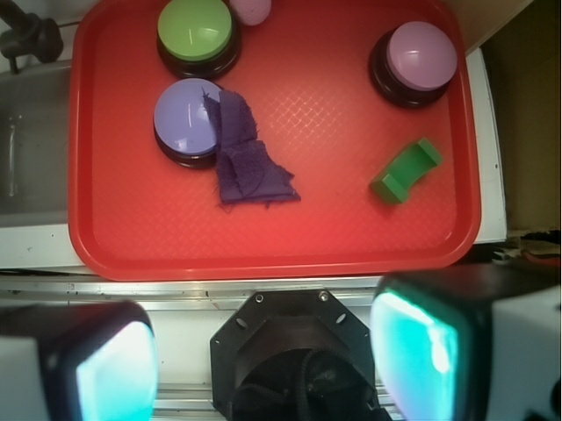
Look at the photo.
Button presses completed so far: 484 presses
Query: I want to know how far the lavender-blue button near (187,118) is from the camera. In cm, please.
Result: It's about 25.3 cm away.
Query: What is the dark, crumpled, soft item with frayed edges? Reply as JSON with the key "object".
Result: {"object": "piece of cloth"}
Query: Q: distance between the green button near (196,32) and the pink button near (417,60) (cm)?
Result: The distance is about 20.8 cm.
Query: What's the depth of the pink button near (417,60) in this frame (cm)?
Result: I'd estimate 26.0 cm.
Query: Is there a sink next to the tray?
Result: Yes, there is a sink beside the tray.
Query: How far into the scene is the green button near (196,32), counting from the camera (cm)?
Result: It's 25.9 cm away.
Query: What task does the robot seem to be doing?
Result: Handling small objects on a tray
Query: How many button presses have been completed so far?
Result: 484 presses have been completed so far.
